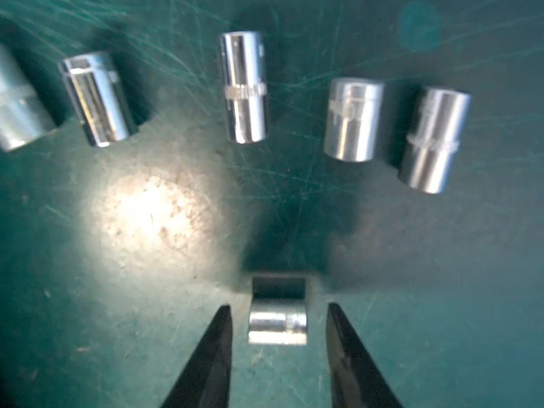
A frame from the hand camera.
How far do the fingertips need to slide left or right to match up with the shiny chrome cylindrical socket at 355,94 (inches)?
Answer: right by 0.8 in
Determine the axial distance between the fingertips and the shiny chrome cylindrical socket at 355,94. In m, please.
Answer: 0.010 m
